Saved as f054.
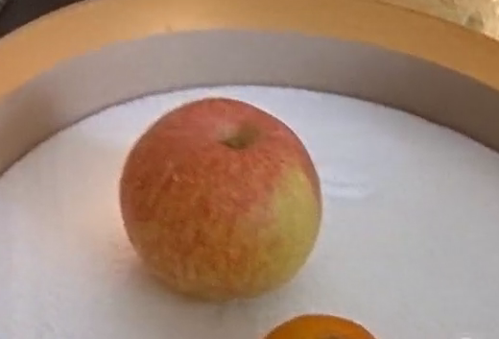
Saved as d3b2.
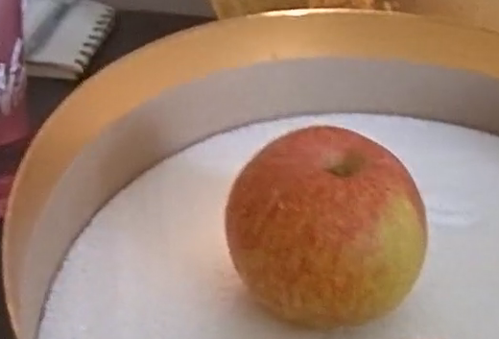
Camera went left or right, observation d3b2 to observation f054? right
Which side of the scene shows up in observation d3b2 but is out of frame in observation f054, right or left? left
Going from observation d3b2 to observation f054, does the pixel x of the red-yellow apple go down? yes
